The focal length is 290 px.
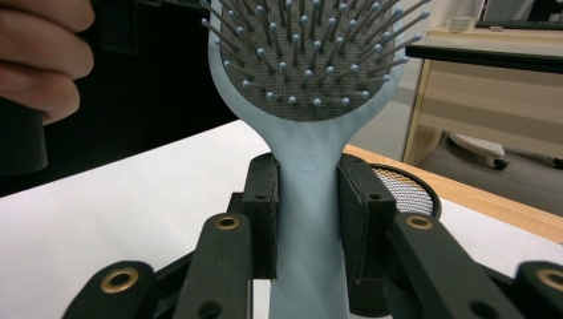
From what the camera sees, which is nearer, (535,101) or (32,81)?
(32,81)

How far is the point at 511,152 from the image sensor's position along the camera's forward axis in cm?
177.3

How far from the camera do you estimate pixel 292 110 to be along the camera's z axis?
0.083 metres

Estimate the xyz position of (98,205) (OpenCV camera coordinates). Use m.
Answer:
(-0.233, 0.059, 0.367)

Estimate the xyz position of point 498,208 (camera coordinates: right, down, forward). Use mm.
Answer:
(297, 67, 391)

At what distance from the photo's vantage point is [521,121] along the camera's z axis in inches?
44.42

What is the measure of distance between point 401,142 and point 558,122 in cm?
57.8

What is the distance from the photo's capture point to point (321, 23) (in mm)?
82

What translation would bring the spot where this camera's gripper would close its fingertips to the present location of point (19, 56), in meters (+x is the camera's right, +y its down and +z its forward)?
(-0.115, -0.048, 0.004)

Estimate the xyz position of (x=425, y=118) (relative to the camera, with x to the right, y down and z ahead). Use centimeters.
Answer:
(69.6, -19.3, 138.3)

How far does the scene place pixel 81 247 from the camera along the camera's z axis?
0.991ft

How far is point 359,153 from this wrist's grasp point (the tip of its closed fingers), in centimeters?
43.8

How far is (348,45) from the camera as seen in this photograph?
0.082 metres

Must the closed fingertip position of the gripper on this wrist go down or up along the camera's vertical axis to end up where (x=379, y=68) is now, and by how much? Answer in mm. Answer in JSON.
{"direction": "up", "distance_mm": 32}

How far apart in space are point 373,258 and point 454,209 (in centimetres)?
34.5

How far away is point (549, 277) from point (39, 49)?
178mm

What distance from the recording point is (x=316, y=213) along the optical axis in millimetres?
89

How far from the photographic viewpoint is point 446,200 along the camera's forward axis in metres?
0.406

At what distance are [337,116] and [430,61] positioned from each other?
55.35 inches

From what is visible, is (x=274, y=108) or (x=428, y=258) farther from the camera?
(x=274, y=108)

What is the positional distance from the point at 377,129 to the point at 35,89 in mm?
1536

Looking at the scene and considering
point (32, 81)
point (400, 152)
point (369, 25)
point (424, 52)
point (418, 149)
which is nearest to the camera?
point (369, 25)

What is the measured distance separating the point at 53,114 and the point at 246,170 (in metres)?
0.313

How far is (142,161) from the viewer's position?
467 millimetres

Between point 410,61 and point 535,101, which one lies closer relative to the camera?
point 535,101

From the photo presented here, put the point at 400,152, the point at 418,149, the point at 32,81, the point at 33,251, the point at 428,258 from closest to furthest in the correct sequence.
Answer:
the point at 428,258 < the point at 32,81 < the point at 33,251 < the point at 400,152 < the point at 418,149

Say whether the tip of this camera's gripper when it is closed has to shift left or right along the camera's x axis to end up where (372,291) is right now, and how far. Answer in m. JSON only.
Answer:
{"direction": "right", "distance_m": 0.064}
